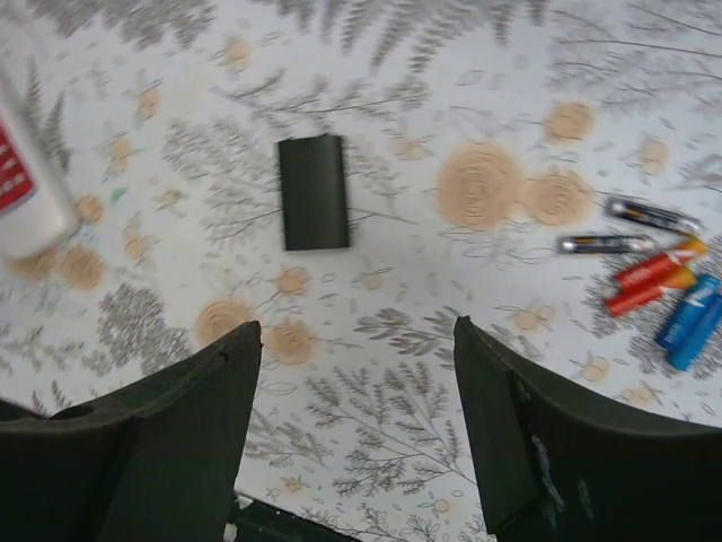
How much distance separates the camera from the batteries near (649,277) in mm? That's 225 millimeters.
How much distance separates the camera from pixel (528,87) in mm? That's 225 millimeters.
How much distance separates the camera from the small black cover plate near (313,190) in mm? That's 246 millimeters.
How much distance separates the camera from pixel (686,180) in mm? That's 221 millimeters.
